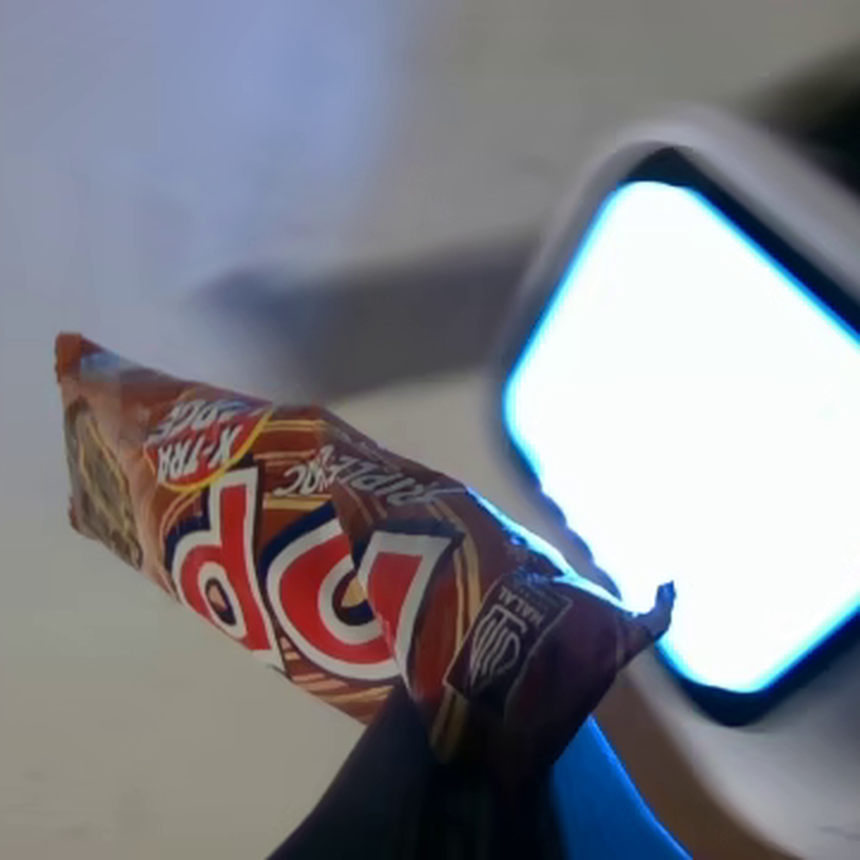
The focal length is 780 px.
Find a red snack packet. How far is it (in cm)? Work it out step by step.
Location: (328, 548)
Endpoints: (270, 662), (380, 448)
Size in the image = sqrt((380 - 270)^2 + (662 - 448)^2) = 241 px
Real size ≈ 3.1 cm
Depth = focal length * real size / size in the image = 780 * 3.1 / 241 = 10.0 cm
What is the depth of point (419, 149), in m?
0.189
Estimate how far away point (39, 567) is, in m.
0.280
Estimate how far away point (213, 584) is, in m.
0.106
